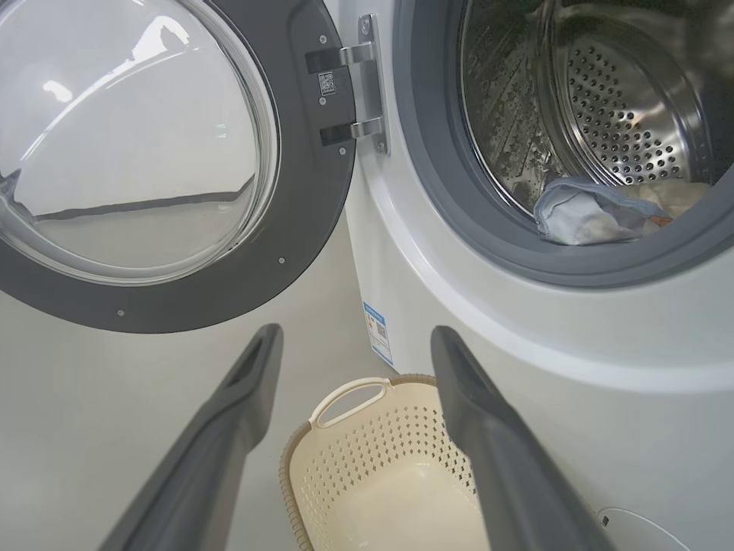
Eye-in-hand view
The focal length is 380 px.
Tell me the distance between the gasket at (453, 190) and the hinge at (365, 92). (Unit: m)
It's about 0.152 m.
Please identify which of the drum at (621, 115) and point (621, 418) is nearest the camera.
Pretty sure it's point (621, 418).
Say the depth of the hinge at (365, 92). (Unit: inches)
About 17.6 in from the camera.
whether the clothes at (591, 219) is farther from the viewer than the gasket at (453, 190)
no
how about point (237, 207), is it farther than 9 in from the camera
yes
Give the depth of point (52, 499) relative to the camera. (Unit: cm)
Approximately 52.3 cm.
